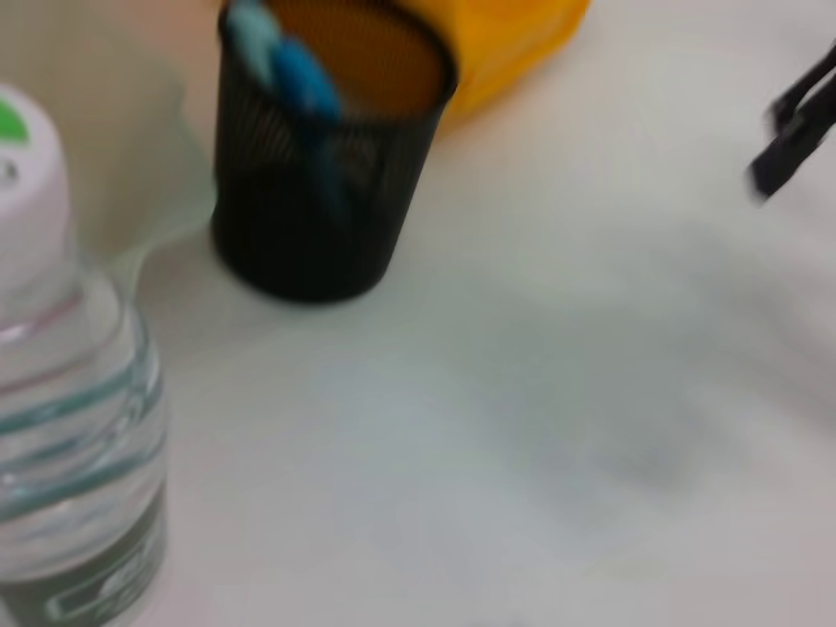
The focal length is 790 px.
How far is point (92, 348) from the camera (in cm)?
14.7
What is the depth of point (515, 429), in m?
0.318
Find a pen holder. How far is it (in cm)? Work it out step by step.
Position in the image: (328, 171)
Opposite edges: (216, 147), (427, 154)
Apparent span = √((427 - 216)² + (154 - 147)²) = 211 px
Actual span ≈ 7.8 cm
Depth = focal length · actual span / apparent span = 790 · 7.8 / 211 = 29.2 cm
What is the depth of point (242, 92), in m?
0.262
